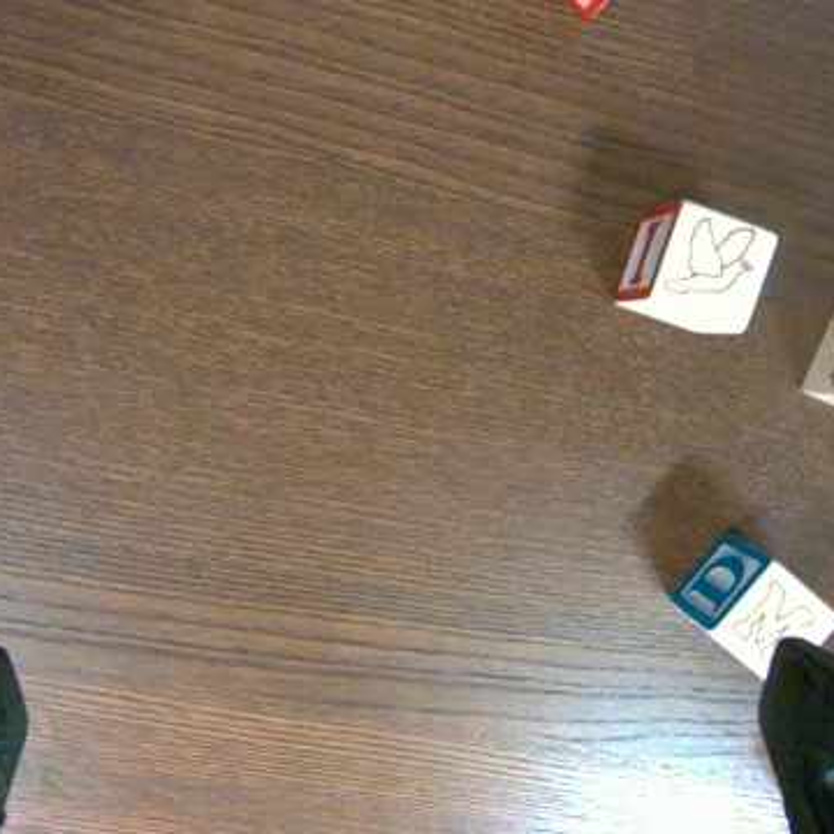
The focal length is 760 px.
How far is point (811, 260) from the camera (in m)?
0.244
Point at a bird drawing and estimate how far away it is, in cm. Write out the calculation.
Position in the image: (717, 255)
Opposite edges: (691, 255), (749, 269)
Size in the image = √((749 - 691)² + (269 - 255)²) = 60 px
Real size ≈ 1.8 cm
Depth = focal length × real size / size in the image = 760 × 1.8 / 60 = 22.8 cm
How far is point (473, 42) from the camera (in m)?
0.228
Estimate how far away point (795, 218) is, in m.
0.242
